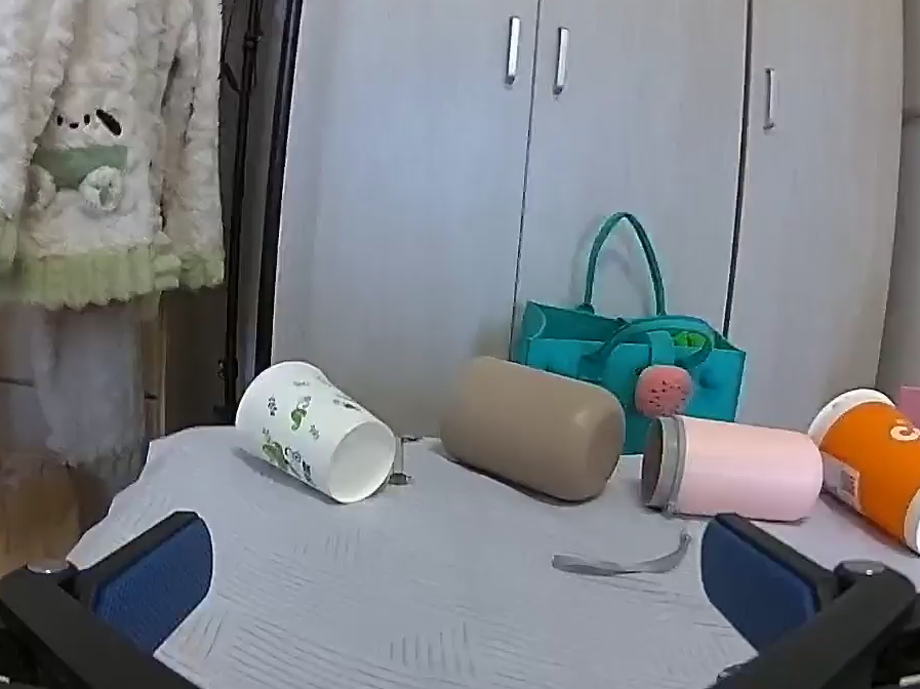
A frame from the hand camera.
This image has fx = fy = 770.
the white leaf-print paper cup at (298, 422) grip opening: 6 cm
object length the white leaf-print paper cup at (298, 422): 10 cm
